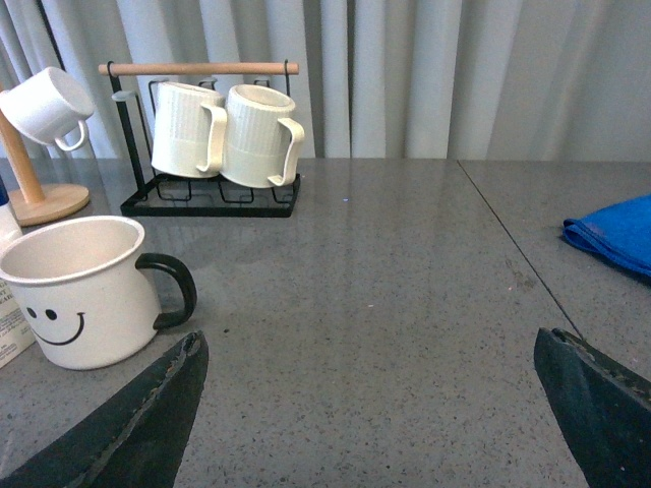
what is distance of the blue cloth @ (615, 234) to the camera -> ~16.1 inches
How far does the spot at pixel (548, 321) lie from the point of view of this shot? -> ~13.0 inches
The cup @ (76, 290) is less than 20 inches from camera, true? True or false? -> true
